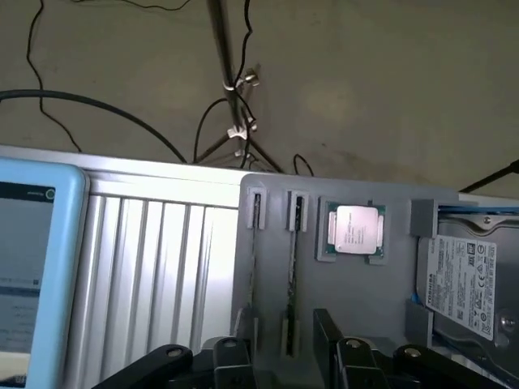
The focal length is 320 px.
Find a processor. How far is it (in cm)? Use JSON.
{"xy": [354, 229], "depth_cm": 28.2}
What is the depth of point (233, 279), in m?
0.290
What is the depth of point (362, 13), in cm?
120.5
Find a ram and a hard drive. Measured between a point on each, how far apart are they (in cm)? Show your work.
Ram: at (293, 268), depth ≈ 28.9 cm
Hard drive: at (466, 279), depth ≈ 22.4 cm
Difference in the image plane ≈ 11.5 cm
Depth difference = 28.9 - 22.4 = 6.5 cm
Total distance = √(difference in the image plane² + depth difference²) = √(11.5² + 6.5²) = 13.2 cm
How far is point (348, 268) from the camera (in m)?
0.293
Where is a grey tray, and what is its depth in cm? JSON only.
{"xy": [389, 203], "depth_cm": 29.6}
